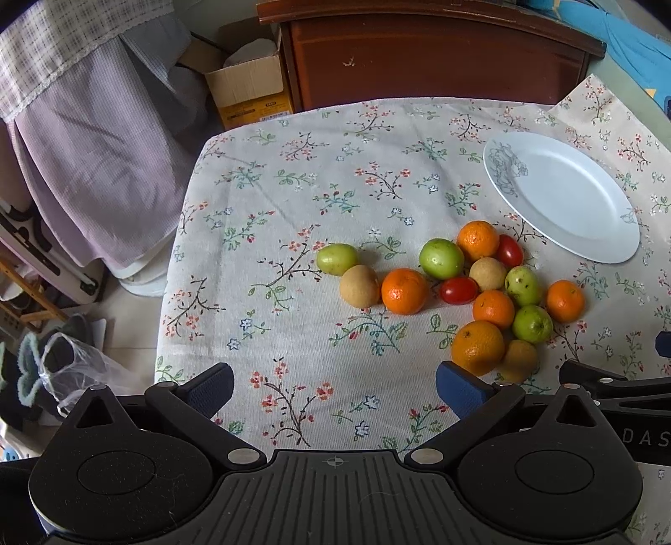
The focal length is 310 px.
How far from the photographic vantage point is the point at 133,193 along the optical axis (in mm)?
437

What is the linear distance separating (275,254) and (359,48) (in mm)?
272

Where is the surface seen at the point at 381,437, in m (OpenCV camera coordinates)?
(0.027, 0.088, 0.171)

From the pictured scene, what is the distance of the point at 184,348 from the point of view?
207mm

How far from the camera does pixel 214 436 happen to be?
0.068 metres

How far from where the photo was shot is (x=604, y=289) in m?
0.204

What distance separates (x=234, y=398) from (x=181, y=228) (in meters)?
0.180

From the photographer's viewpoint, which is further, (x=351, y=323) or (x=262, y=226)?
(x=262, y=226)

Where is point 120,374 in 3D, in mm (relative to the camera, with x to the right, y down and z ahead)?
(-382, 149, 443)

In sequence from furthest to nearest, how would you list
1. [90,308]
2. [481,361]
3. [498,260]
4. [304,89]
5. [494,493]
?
[90,308]
[304,89]
[498,260]
[481,361]
[494,493]

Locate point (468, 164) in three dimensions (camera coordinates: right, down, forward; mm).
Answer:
(141, -134, 295)

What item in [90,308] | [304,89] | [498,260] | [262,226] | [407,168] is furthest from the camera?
[90,308]

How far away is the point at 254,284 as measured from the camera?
0.236 m

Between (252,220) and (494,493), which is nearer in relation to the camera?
(494,493)

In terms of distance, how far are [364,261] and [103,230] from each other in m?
0.469

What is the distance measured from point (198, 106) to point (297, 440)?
0.513 m

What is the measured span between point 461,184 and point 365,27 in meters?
0.218

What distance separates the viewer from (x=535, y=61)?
0.936 ft

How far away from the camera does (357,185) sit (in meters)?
0.287

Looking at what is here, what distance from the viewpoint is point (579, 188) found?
0.266 metres

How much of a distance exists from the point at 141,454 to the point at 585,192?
16.42 inches

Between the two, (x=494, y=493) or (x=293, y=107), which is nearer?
(x=494, y=493)

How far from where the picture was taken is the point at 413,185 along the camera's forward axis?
27.9 centimetres
